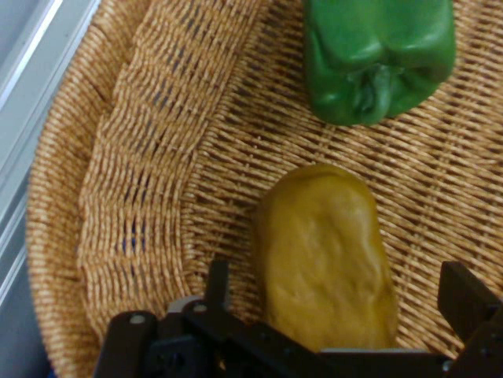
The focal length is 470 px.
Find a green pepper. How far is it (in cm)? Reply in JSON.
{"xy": [378, 55], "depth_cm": 18.6}
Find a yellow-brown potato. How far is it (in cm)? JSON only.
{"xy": [327, 293], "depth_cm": 18.3}
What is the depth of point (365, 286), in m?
0.18
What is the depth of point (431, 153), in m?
0.24
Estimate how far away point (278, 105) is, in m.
0.24
